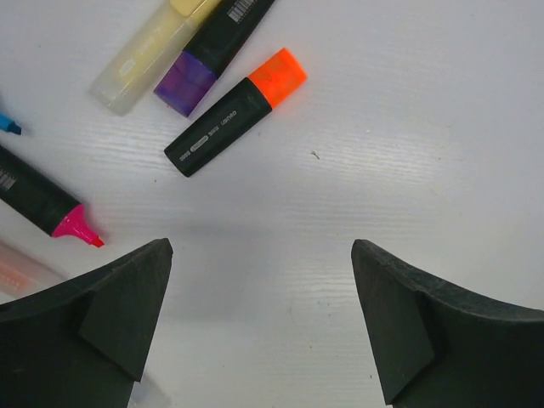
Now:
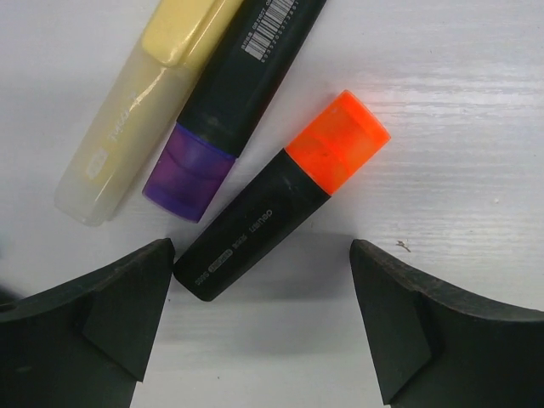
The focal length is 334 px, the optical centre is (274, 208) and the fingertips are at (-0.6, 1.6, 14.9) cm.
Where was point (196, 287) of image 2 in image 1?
[180, 163]
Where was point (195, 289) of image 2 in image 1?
[179, 164]
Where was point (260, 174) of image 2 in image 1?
[230, 90]
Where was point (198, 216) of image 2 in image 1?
[188, 112]
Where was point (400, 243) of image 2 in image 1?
[313, 152]
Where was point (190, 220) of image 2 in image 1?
[183, 115]
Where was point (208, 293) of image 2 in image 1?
[188, 169]
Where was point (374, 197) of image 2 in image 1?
[297, 120]
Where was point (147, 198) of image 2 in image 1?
[156, 95]
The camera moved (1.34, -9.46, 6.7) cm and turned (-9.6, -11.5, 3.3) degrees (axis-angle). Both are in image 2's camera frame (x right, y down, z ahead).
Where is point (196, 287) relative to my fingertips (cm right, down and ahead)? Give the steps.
Same point in image 1: (180, 163)
Lens distortion: small
Corrected for the turn = (180, 163) rotated by (9.6, 11.5, -3.3) degrees = (243, 110)
Disparity in y = 110 - 287 = -177 px
Pixels from centre = 110 - 208 = -98 px
Depth = (focal length × move down - pixels from centre × move ahead) / disparity = (334 × (-9.46) - (-98) × 6.7) / (-177) = (-3159.64 - (-656.6)) / (-177) = -2503.04 / (-177) = 14.1 cm
Right of the camera = (x - centre x) × depth / focal length = (196 - 274) × 14.1 / 334 = -3.3 cm
Down from the camera = (y - centre y) × depth / focal length = (287 - 208) × 14.1 / 334 = 3.3 cm
From the fingertips = (right, down, depth) - fingertips = (-3.3, 3.3, 14.1) - (-0.6, 1.6, 14.9) = (-2.7, 1.7, -0.8) cm
If I closed now, would that point be between the fingertips? maybe
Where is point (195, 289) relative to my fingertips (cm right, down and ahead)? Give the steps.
Same point in image 1: (179, 164)
Lens distortion: small
Corrected for the turn = (179, 164) rotated by (9.6, 11.5, -3.3) degrees = (243, 112)
Disparity in y = 112 - 289 = -177 px
Pixels from centre = 112 - 208 = -96 px
Depth = (focal length × move down - pixels from centre × move ahead) / disparity = (334 × (-9.46) - (-96) × 6.7) / (-177) = (-3159.64 - (-643.2)) / (-177) = -2516.44 / (-177) = 14.2 cm
Right of the camera = (x - centre x) × depth / focal length = (195 - 274) × 14.2 / 334 = -3.4 cm
Down from the camera = (y - centre y) × depth / focal length = (289 - 208) × 14.2 / 334 = 3.4 cm
From the fingertips = (right, down, depth) - fingertips = (-3.4, 3.4, 14.2) - (-0.6, 1.6, 14.9) = (-2.8, 1.8, -0.7) cm
If I closed now, would that point be between the fingertips? maybe
